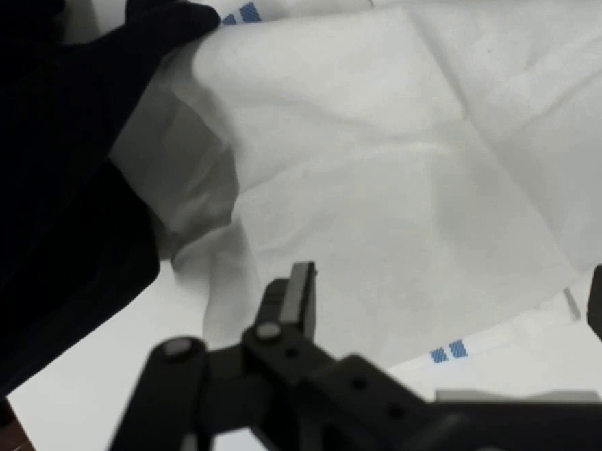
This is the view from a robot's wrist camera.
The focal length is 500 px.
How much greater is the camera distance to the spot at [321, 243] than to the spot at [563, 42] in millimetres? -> Around 86 mm, I think.
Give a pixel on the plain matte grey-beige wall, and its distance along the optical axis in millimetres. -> This photo doesn't show any plain matte grey-beige wall.
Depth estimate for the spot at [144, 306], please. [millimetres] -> 426 mm, roughly.
